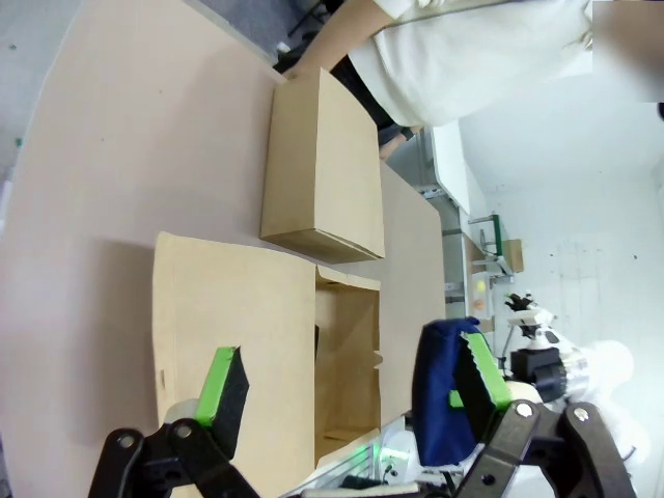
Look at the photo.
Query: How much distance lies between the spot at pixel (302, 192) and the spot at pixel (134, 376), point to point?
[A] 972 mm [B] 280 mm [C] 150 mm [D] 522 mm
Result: [B] 280 mm
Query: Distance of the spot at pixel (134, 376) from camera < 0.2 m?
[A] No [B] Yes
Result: [A] No
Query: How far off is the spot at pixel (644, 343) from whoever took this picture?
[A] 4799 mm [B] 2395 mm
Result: [B] 2395 mm
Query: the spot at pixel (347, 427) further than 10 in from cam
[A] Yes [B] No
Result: [A] Yes
